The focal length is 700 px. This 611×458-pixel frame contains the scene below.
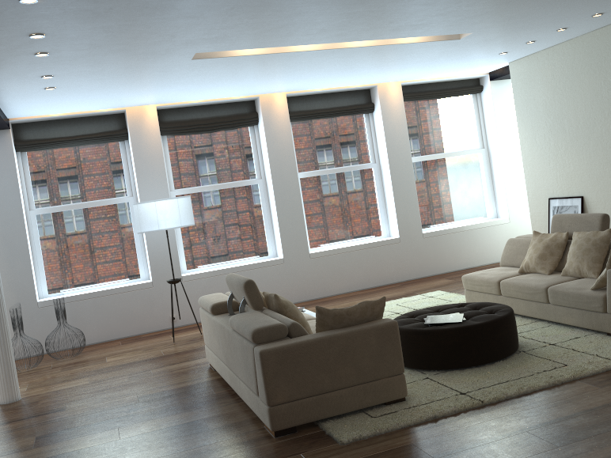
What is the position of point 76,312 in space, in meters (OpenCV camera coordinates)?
(-2.96, 1.08, 9.24)

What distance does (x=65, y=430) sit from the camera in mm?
5584

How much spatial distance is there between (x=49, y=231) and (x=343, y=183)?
4213 millimetres

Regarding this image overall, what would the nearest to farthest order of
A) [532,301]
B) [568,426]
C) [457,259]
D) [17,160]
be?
[568,426] → [532,301] → [17,160] → [457,259]

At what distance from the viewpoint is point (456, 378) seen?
17.3ft

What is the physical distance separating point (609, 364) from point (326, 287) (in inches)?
219

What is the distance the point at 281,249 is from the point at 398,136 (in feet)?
8.19

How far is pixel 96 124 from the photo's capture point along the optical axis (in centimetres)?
956

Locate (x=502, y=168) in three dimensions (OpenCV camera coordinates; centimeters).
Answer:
(316, -97, 1114)

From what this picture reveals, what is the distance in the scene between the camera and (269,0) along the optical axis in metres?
5.12

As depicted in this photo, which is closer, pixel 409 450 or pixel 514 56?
pixel 409 450

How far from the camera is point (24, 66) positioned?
613 cm

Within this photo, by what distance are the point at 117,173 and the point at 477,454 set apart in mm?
7133

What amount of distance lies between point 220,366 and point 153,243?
12.0 feet

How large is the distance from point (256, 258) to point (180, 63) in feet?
13.0

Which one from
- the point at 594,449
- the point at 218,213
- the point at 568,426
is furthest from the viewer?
the point at 218,213

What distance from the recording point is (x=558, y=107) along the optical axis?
9.16 m

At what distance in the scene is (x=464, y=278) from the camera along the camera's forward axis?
7.83 m

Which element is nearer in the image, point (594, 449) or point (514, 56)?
point (594, 449)

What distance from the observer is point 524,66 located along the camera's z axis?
9707mm

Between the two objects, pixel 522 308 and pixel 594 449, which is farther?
pixel 522 308

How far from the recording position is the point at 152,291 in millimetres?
9520

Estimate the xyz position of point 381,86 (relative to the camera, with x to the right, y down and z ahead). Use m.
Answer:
(1.15, -2.15, 10.50)
